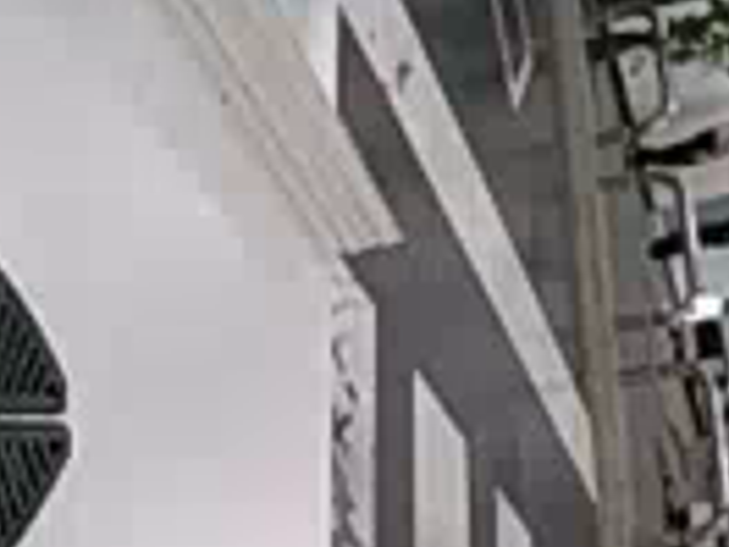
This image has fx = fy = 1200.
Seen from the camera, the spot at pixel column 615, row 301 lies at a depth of 8.03 m.
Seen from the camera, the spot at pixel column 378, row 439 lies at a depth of 3.12 m.
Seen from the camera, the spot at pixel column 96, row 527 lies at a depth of 0.41 m.
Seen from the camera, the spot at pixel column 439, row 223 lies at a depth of 4.24 m.
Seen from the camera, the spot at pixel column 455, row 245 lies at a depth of 4.37 m.
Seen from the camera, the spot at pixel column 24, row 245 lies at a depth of 0.41 m.
